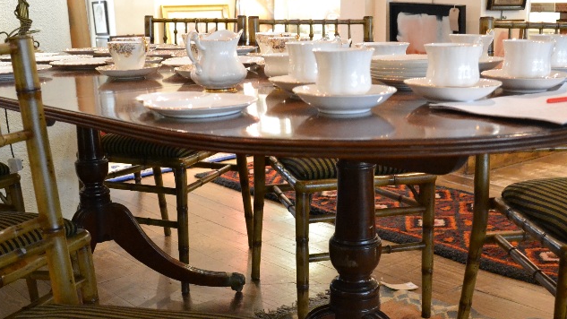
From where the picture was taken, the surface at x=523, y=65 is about 1.65 m away.
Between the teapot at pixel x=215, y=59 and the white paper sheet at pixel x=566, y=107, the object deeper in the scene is the teapot.
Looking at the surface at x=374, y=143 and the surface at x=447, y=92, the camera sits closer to the surface at x=374, y=143.
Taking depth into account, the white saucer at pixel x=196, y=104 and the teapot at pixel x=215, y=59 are 0.23 m apart.
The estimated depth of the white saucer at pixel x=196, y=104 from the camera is 1.51 m.
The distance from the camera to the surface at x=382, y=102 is 1.50 m.
